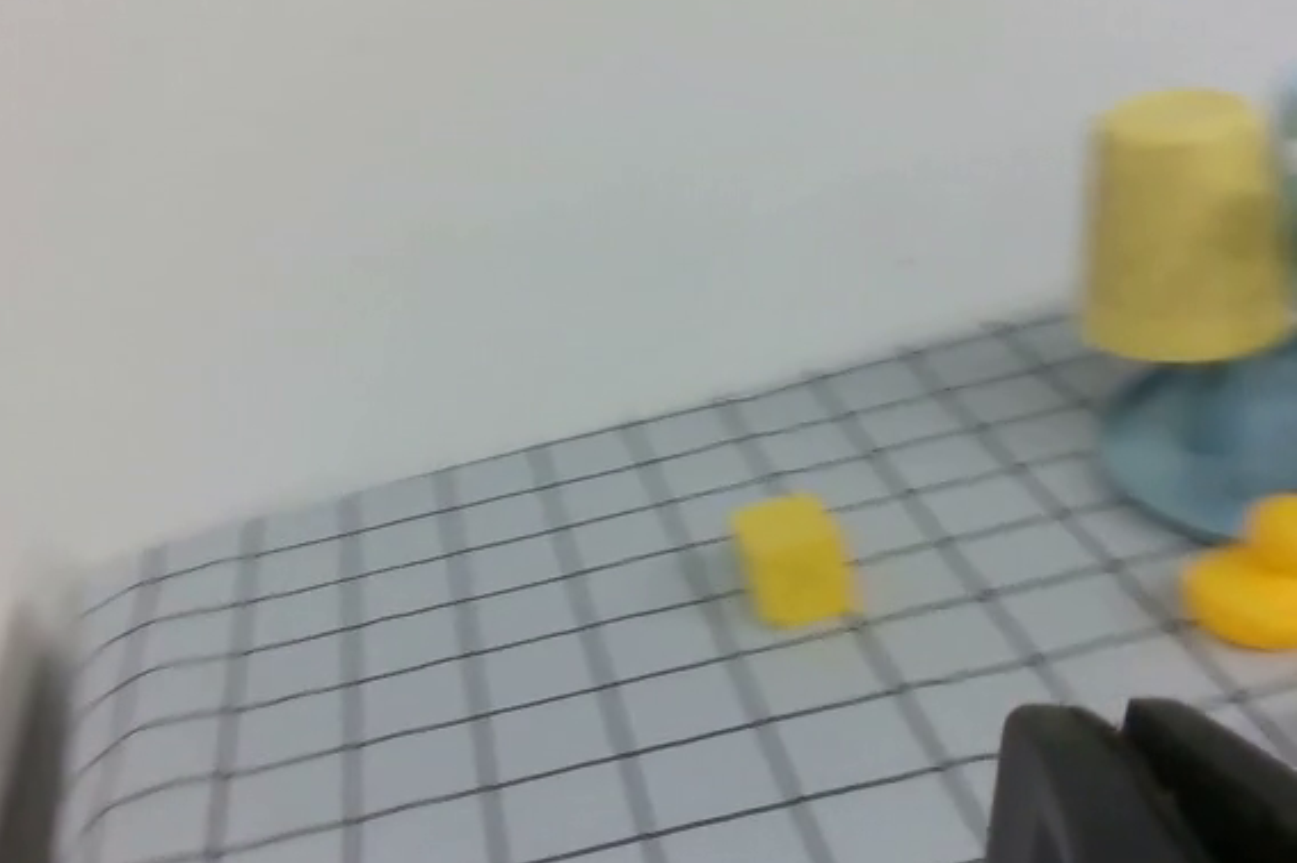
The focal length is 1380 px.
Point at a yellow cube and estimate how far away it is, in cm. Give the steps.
Location: (791, 551)
Edge pixels: (778, 497), (810, 621)
Size in the image = √((810 − 778)² + (621 − 497)²) = 128 px
True size ≈ 4.8 cm
Depth = focal length × true size / size in the image = 1380 × 4.8 / 128 = 51.8 cm
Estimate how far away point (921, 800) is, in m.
0.427
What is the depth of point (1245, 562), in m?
0.460
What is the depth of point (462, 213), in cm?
63.6
